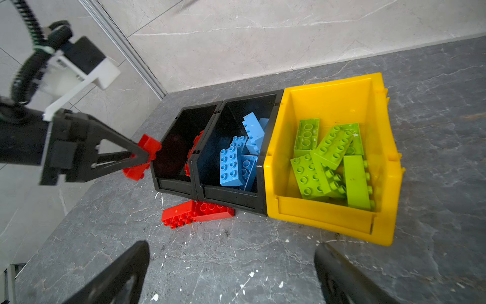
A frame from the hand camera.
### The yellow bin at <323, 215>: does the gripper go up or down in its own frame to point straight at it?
Down

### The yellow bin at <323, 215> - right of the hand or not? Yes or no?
Yes

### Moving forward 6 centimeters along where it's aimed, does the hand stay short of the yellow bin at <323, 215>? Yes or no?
Yes

